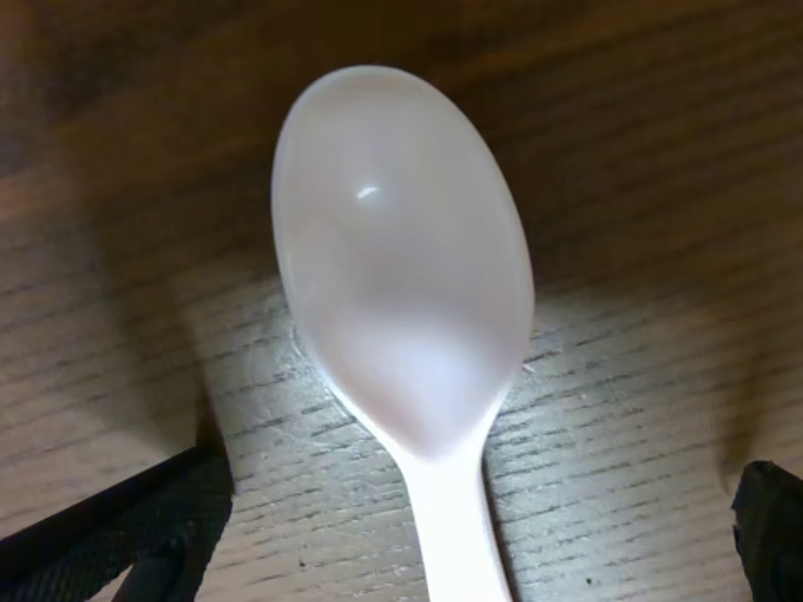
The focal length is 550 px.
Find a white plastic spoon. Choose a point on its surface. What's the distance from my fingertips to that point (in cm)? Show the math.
Where the fingertips would meet: pixel (475, 497), depth ≈ 9.5 cm
White plastic spoon: pixel (398, 231), depth ≈ 7.4 cm
Ahead = object depth - fingertip depth = 7.4 - 9.5 = -2.1 cm
Right of the fingertips ≈ -1.0 cm
Down from the fingertips ≈ -4.4 cm
Distance = sqrt(ahead^2 + right^2 + down^2) = sqrt((-2.1)^2 + (-1.0)^2 + (-4.4)^2) = 5.0 cm
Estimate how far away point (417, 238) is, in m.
0.075
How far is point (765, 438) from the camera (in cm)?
9.7
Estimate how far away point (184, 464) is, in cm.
8.8
